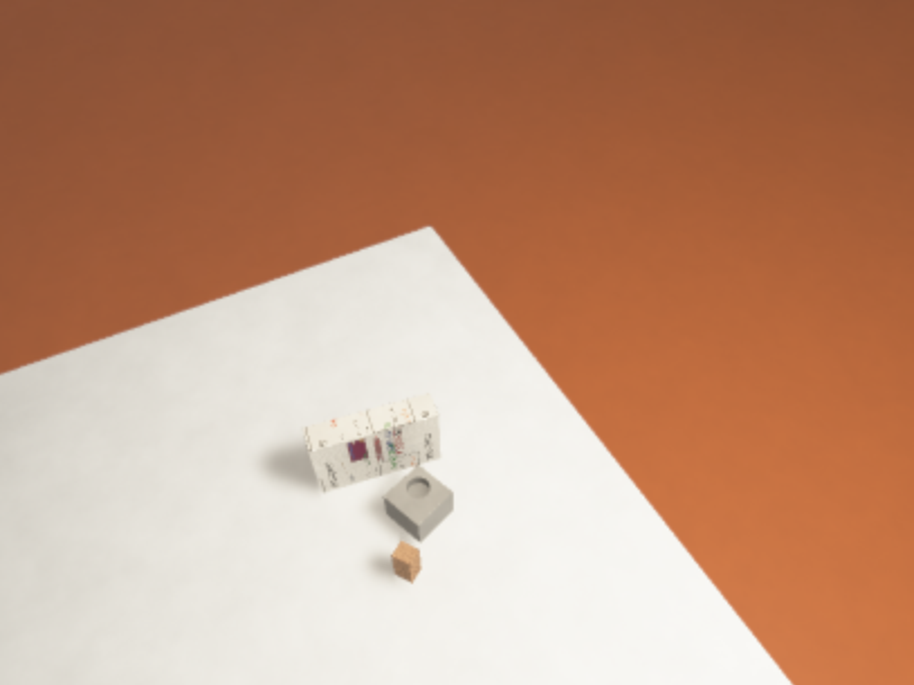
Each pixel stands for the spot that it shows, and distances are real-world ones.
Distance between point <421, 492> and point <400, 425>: 9.0 centimetres
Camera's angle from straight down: 42 degrees
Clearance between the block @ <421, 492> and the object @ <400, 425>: 2.6 centimetres
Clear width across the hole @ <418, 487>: 3.0 centimetres
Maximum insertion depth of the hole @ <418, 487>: 1.4 centimetres
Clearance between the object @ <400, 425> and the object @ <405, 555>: 12.2 centimetres
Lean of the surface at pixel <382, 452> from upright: 0 degrees
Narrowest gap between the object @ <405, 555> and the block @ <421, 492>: 2.8 centimetres
